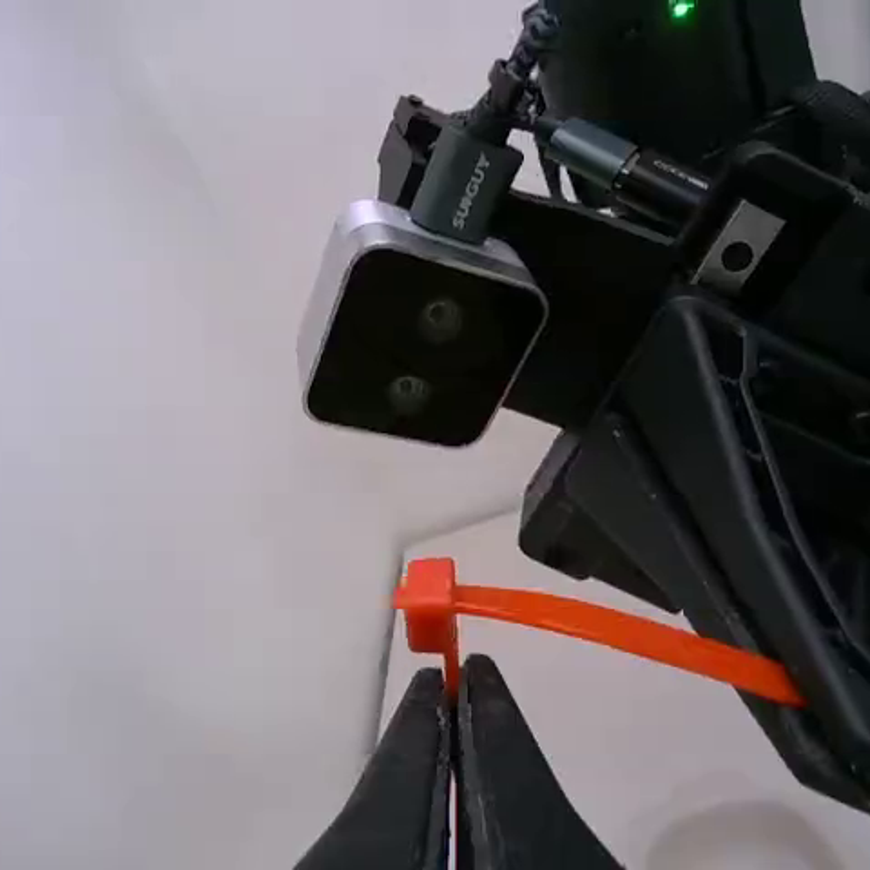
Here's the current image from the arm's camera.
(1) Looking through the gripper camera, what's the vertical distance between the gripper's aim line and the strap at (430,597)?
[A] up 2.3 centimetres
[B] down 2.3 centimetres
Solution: [A]
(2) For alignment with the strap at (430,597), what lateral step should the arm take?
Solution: Left 0.3 centimetres
